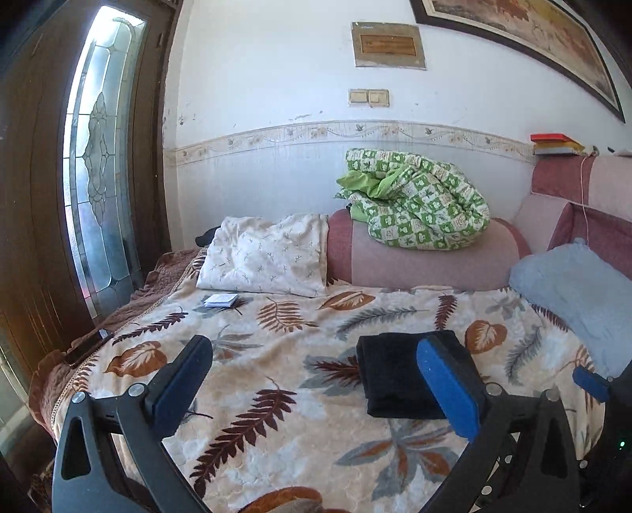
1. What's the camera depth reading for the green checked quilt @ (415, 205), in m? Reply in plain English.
I'd say 0.657 m.
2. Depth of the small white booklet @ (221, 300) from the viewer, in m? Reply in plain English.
Approximately 0.600 m.
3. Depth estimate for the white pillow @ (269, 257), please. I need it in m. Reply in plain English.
Maybe 0.683 m.
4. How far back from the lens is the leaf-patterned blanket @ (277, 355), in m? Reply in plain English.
That's 0.422 m.
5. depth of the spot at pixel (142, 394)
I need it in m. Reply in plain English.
Looks like 0.062 m.
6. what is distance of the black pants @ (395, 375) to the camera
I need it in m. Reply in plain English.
Approximately 0.301 m.
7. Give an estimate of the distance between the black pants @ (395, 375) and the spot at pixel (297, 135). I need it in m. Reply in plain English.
About 0.967 m apart.
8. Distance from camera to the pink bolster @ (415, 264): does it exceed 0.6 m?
Yes
